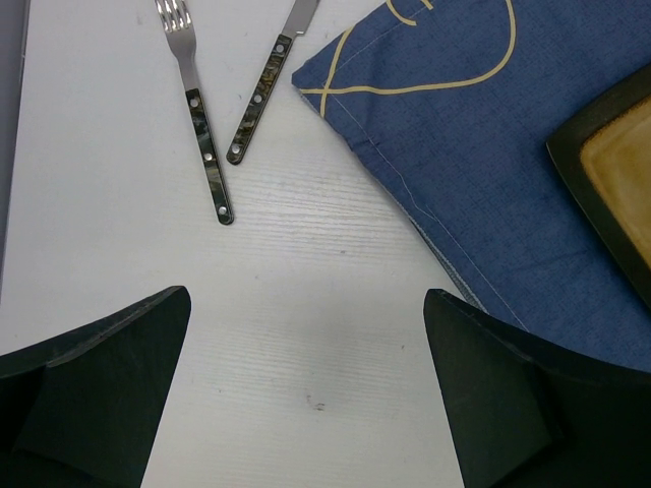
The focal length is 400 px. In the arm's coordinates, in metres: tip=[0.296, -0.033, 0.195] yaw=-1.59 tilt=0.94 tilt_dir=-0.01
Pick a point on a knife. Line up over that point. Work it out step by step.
Knife: at (245, 134)
Where the gripper would land: (318, 283)
Gap right in the image ≈ -0.060 m
Gap up in the image ≈ 0.123 m
Image right, in the arm's axes = (cos(yaw), sin(yaw)) = (cos(-1.59), sin(-1.59)) = (-0.019, -1.000)
Image up, in the arm's axes = (-sin(yaw), cos(yaw)) = (1.000, -0.019)
Move = gap right × image right + gap up × image up = -0.060 × (-0.019, -1.000) + 0.123 × (1.000, -0.019) = (0.124, 0.058) m
Target = tip + move = (0.296, -0.033) + (0.124, 0.058) = (0.420, 0.025) m
Length of the move = √(0.124² + 0.058²) = 0.137 m
Lined up before the move (within 0.02 m)? 0.137 ≥ 0.02, so no
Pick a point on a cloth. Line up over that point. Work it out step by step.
Cloth: at (446, 94)
Where the gripper would land: (318, 283)
Gap right in the image ≈ 0.105 m
Gap up in the image ≈ 0.155 m
Image right, in the arm's axes = (cos(yaw), sin(yaw)) = (cos(-1.59), sin(-1.59)) = (-0.019, -1.000)
Image up, in the arm's axes = (-sin(yaw), cos(yaw)) = (1.000, -0.019)
Move = gap right × image right + gap up × image up = 0.105 × (-0.019, -1.000) + 0.155 × (1.000, -0.019) = (0.153, -0.108) m
Target = tip + move = (0.296, -0.033) + (0.153, -0.108) = (0.449, -0.141) m
Length of the move = √(0.153² + (-0.108)²) = 0.187 m
Lined up before the move (within 0.02 m)? 0.187 ≥ 0.02, so no
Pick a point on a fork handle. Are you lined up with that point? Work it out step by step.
Fork handle: at (193, 96)
Where the gripper would land: (318, 283)
Gap right in the image ≈ -0.103 m
Gap up in the image ≈ 0.154 m
Image right, in the arm's axes = (cos(yaw), sin(yaw)) = (cos(-1.59), sin(-1.59)) = (-0.019, -1.000)
Image up, in the arm's axes = (-sin(yaw), cos(yaw)) = (1.000, -0.019)
Move = gap right × image right + gap up × image up = -0.103 × (-0.019, -1.000) + 0.154 × (1.000, -0.019) = (0.156, 0.100) m
Target = tip + move = (0.296, -0.033) + (0.156, 0.100) = (0.452, 0.067) m
Length of the move = √(0.156² + 0.100²) = 0.185 m
Lined up (within 0.02 m)? 0.185 ≥ 0.02, so no
